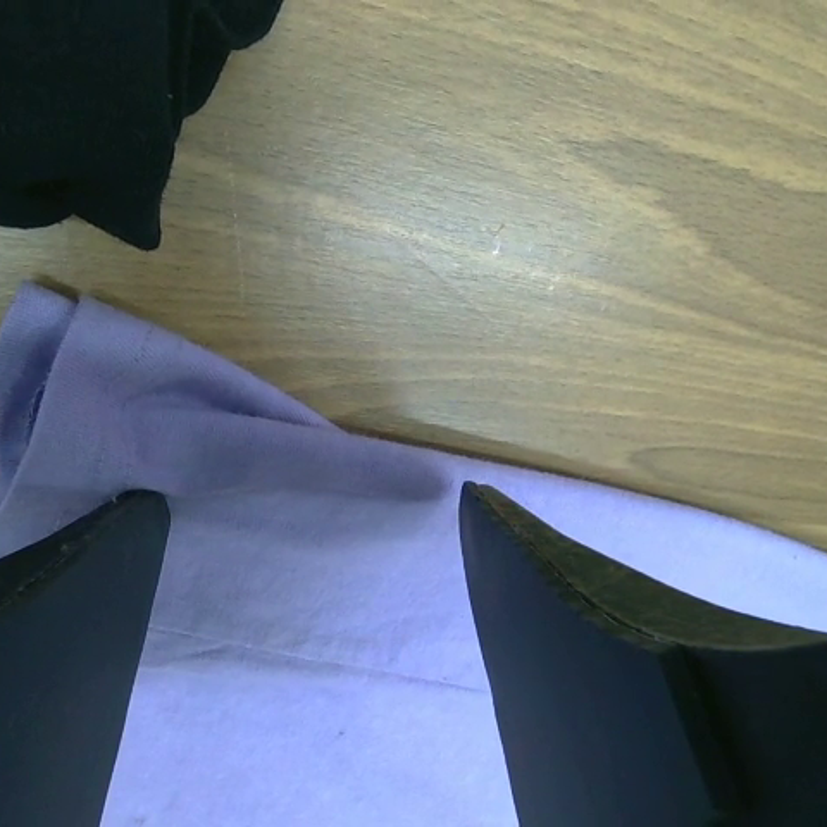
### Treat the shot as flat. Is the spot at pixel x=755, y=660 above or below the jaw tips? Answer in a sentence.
The spot at pixel x=755, y=660 appears below the jaw tips in the shot.

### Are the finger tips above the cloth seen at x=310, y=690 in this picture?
Yes.

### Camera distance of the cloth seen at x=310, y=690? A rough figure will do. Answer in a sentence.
The image puts the cloth seen at x=310, y=690 at a depth of 0.19 meters.

